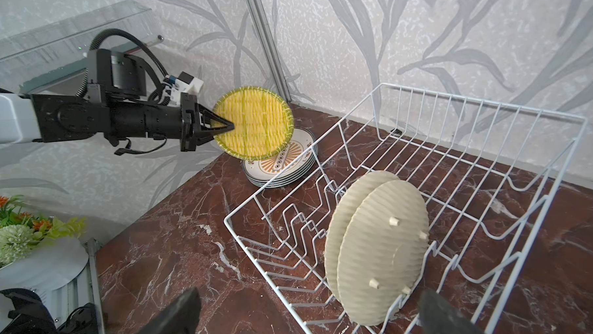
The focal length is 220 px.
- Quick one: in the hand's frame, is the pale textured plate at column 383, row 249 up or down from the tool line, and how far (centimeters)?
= down by 9.9
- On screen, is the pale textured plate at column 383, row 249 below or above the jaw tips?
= above
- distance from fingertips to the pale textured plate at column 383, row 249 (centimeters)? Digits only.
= 18.4
